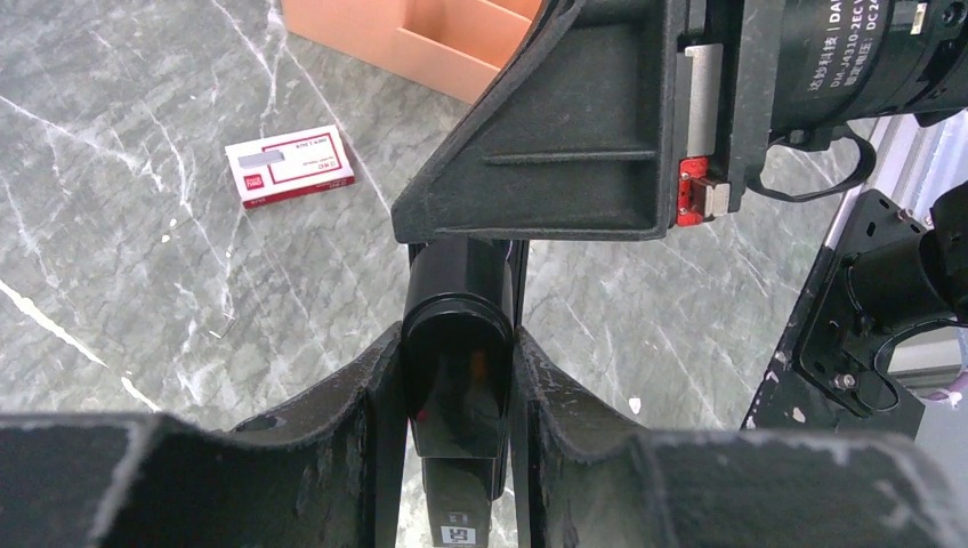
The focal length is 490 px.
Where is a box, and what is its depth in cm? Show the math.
Pixel: (293, 164)
Edges: (234, 178), (344, 152)
Size in pixels = √((344 − 234)² + (178 − 152)²) = 113 px
True size ≈ 6.7 cm
Depth = focal length × true size ÷ size in pixels = 490 × 6.7 ÷ 113 = 29.1 cm
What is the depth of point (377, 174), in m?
0.327
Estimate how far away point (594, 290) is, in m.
0.340
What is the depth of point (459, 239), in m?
0.133
